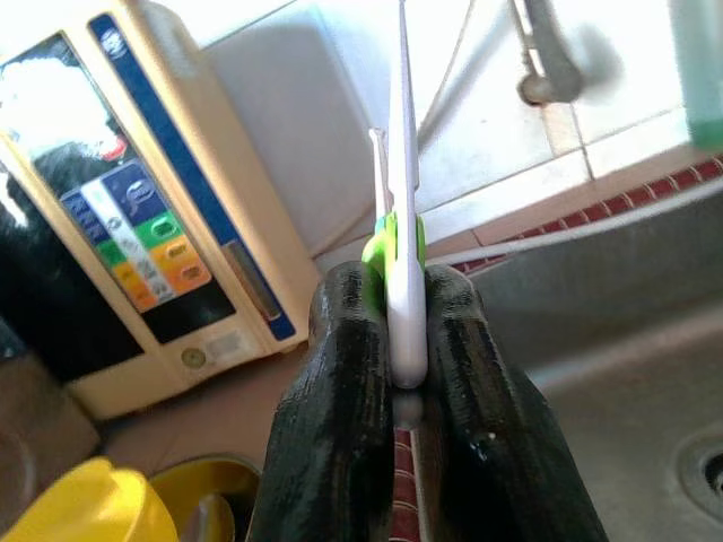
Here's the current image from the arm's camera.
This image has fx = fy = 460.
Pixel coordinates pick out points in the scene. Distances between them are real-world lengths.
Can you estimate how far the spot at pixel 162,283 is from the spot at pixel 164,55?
16.3 centimetres

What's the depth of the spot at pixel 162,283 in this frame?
35.1 centimetres

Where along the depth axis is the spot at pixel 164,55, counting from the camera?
30.5 centimetres

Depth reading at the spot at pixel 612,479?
36.2 centimetres

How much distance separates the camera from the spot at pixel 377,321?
7.5 centimetres

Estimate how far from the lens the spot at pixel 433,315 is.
7.8 centimetres

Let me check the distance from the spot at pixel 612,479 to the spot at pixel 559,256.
18.8 centimetres

